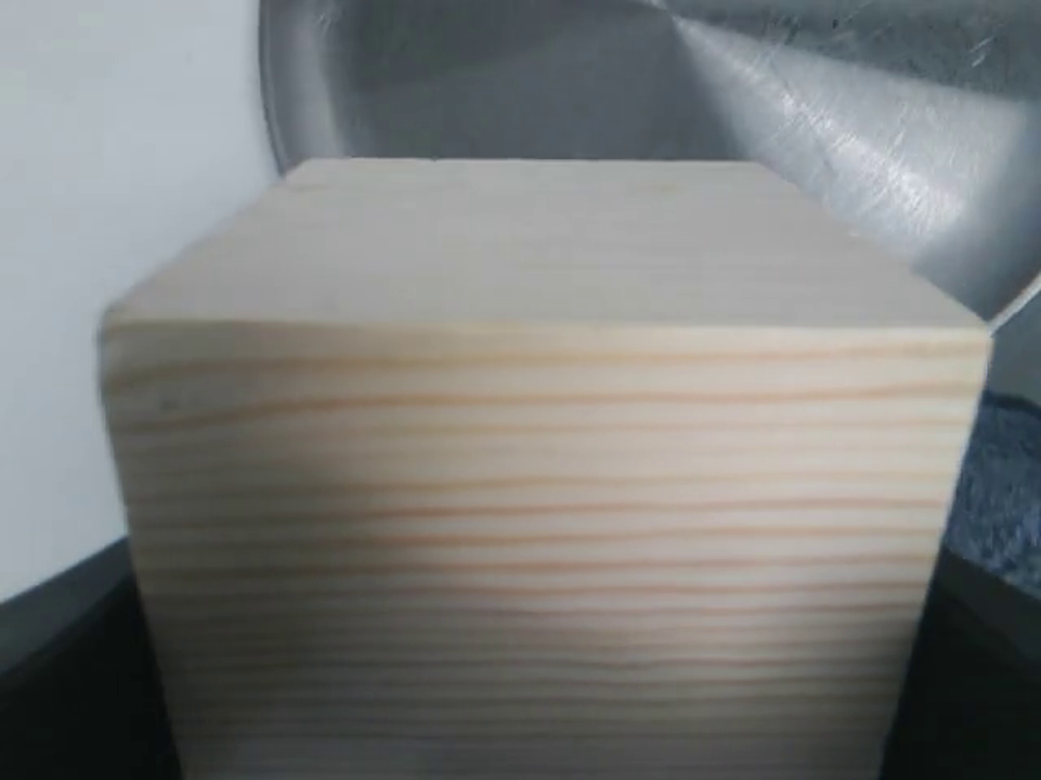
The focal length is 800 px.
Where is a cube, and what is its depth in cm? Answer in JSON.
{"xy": [537, 489], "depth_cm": 6.7}
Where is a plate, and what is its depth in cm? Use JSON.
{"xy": [812, 130], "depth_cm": 23.4}
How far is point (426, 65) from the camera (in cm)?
26.5
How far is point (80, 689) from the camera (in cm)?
6.8
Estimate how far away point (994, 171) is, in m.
0.220
